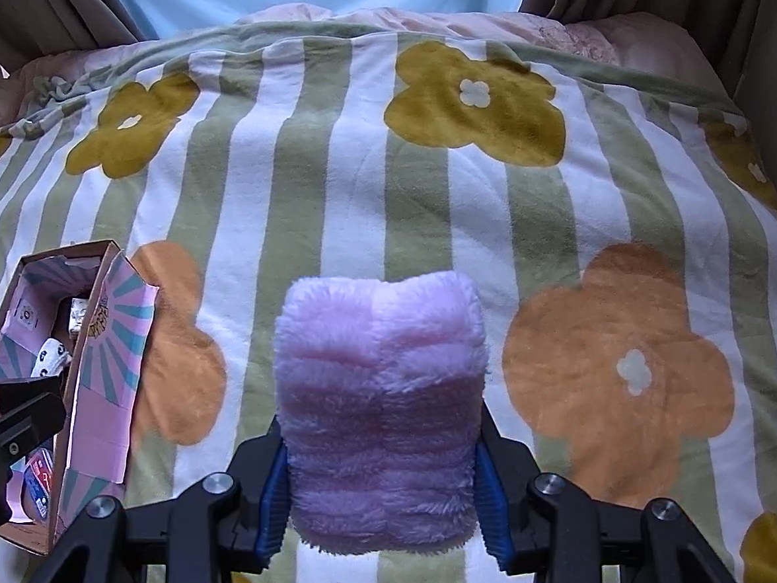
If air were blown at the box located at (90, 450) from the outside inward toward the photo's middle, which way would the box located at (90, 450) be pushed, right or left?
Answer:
right
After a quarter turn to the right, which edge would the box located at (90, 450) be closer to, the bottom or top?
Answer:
top
